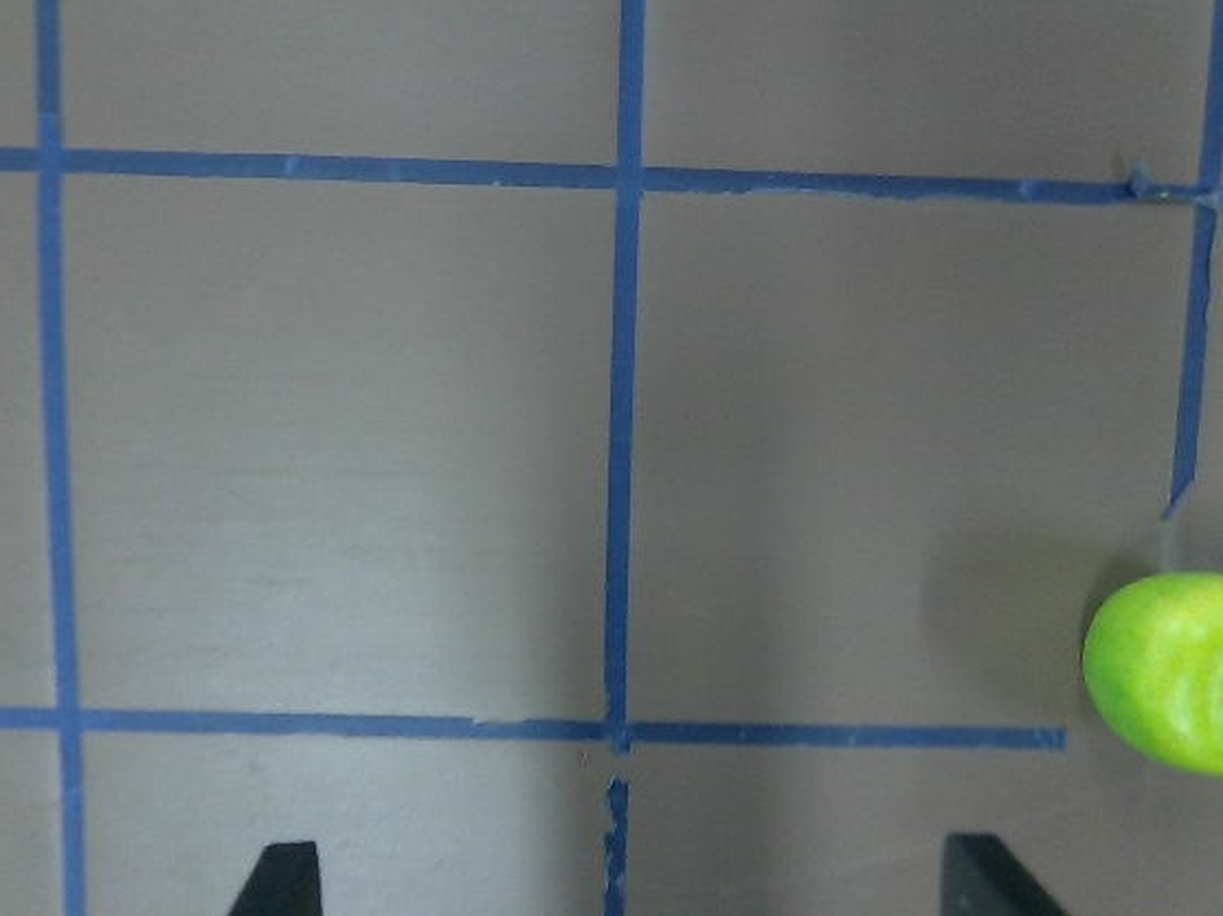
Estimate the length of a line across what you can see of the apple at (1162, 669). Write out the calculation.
True size ≈ 7.4 cm
Edges: (1162, 574), (1162, 761)
Size in the image = 761 - 574 = 187 px
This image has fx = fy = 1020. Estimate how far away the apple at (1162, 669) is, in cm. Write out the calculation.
Depth = focal length × true size / size in the image = 1020 × 7.4 / 187 = 40.4 cm
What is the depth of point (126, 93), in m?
0.42
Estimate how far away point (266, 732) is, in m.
0.45
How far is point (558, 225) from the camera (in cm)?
42.7
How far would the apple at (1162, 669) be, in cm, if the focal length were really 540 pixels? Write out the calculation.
Depth = focal length × true size / size in the image = 540 × 7.4 / 187 = 21.4 cm
